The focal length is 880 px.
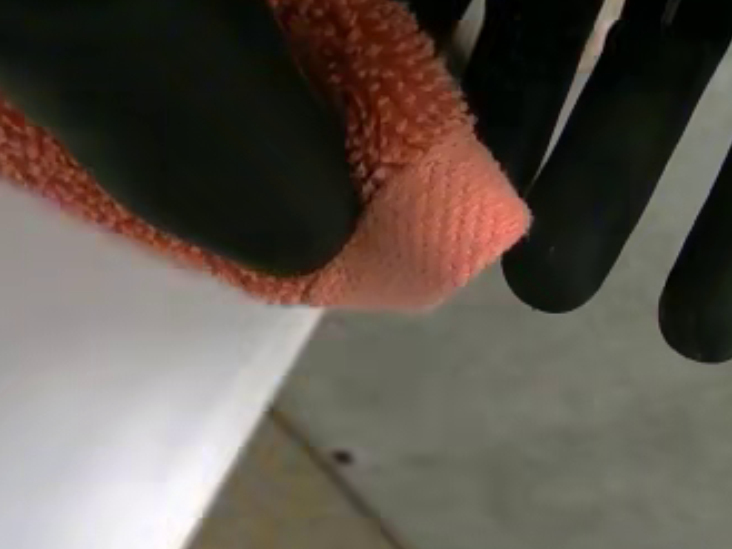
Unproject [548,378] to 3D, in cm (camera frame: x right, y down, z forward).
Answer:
(20.4, 11.7, 96.3)

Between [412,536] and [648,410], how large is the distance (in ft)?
1.54

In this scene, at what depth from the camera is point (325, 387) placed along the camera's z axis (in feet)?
3.66

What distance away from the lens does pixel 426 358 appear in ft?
3.33

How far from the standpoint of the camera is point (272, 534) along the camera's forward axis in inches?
44.12

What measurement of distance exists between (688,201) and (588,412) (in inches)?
12.14

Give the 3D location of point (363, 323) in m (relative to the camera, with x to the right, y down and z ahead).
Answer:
(-0.001, 0.057, 1.015)

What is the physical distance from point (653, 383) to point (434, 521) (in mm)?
440

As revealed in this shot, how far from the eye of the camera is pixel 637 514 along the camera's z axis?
41.66 inches

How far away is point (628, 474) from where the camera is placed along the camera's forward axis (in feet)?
3.33

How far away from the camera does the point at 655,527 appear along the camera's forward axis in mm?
1061

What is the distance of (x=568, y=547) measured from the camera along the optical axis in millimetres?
1158

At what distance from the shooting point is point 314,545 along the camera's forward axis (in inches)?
46.08

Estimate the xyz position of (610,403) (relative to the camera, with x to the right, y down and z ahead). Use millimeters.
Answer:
(273, 144, 952)

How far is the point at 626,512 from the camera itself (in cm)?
106.2
